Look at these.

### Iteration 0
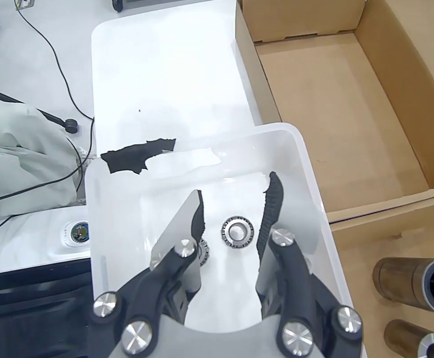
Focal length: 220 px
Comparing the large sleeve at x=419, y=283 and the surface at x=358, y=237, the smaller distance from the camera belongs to the large sleeve at x=419, y=283.

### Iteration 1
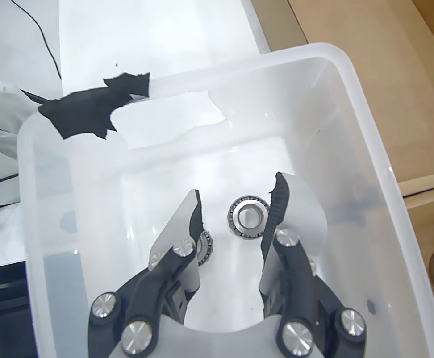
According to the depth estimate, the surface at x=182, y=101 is 0.136 m from the camera.
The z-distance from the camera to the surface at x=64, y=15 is 0.274 m.
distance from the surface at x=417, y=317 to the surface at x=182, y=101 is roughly 0.174 m
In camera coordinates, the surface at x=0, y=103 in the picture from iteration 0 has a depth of 0.505 m.
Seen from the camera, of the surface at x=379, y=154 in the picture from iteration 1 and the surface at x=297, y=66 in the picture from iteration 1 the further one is the surface at x=297, y=66 in the picture from iteration 1.
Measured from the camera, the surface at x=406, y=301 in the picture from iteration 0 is 0.187 m away.
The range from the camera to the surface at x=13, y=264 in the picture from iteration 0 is 0.473 m.
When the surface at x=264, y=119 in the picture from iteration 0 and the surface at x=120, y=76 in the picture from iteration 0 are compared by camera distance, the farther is the surface at x=120, y=76 in the picture from iteration 0.
